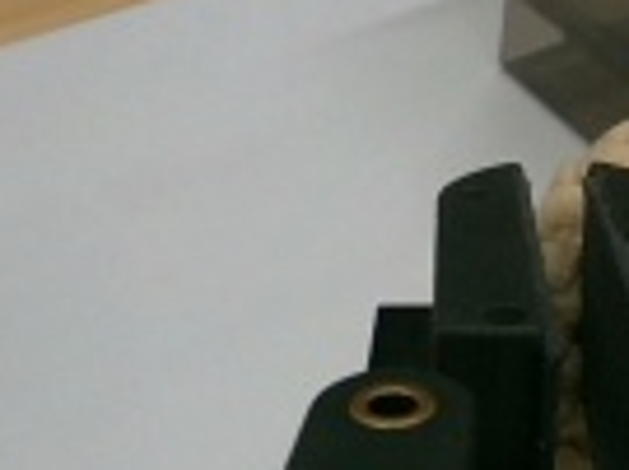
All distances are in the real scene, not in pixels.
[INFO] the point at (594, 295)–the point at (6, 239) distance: 26.4 cm.
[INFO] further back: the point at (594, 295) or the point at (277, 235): The point at (277, 235).
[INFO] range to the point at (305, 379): 28.5 cm.
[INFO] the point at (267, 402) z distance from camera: 28.0 cm.
